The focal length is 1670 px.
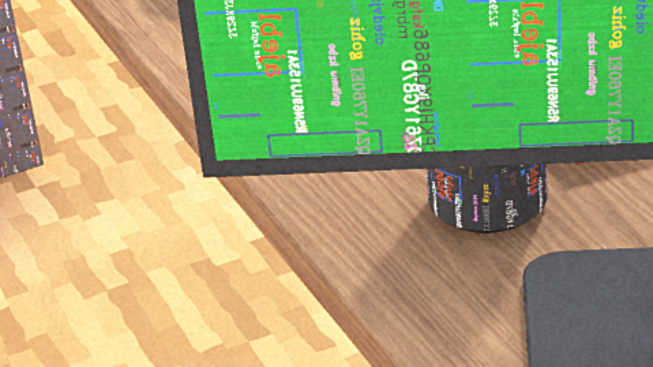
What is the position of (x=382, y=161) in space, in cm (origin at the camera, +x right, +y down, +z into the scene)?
(3.0, -1.2, 91.1)

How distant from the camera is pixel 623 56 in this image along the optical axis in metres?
0.867

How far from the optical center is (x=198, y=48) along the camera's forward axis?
34.65 inches

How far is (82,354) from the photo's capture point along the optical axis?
97.00 inches

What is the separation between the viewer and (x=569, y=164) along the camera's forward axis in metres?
1.144

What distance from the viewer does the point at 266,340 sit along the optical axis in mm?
2451

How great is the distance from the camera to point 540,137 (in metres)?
0.896

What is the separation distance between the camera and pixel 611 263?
102.6cm

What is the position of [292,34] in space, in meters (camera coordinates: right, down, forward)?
(-0.018, -0.077, 0.872)

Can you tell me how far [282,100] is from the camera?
35.18 inches

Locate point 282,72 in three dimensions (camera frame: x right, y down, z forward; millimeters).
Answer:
(-23, -58, 884)

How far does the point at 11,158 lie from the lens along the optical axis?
2.883 m
